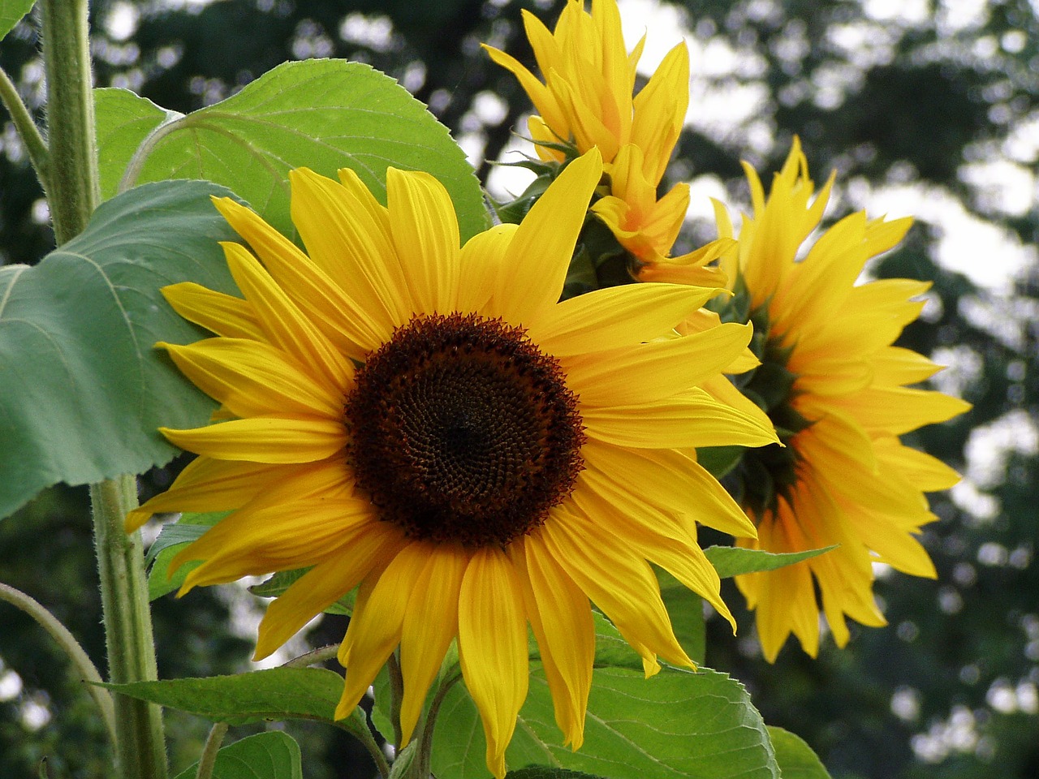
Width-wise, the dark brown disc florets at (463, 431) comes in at 8.5 cm.
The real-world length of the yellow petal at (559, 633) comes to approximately 7.3 cm.
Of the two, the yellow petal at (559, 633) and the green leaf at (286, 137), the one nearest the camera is the yellow petal.
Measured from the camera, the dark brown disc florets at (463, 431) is 62.5 cm away.
